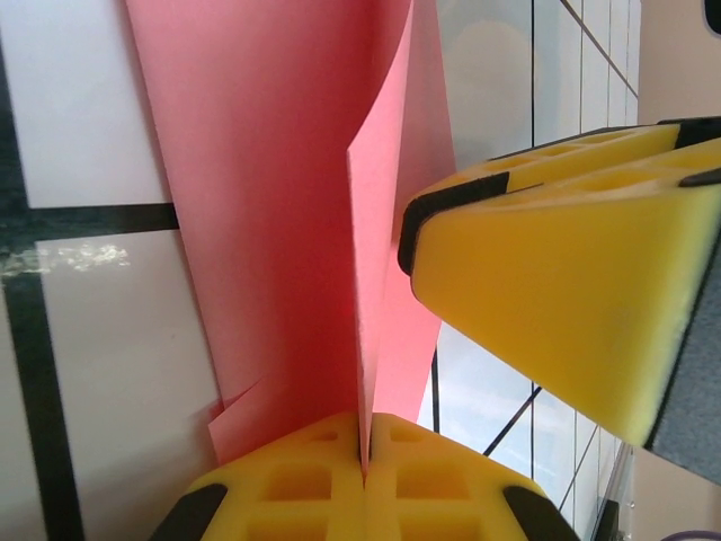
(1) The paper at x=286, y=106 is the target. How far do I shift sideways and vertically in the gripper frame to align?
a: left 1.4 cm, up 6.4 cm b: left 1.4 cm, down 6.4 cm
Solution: a
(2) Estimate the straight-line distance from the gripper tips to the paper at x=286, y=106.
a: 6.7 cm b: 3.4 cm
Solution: a
